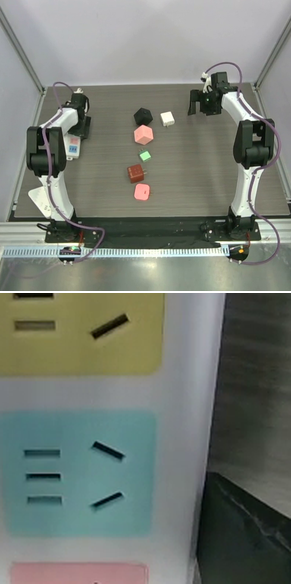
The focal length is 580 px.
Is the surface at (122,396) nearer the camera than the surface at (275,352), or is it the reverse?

surface at (122,396)

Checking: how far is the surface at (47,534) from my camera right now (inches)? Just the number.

5.2

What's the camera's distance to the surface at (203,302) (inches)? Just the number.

4.3

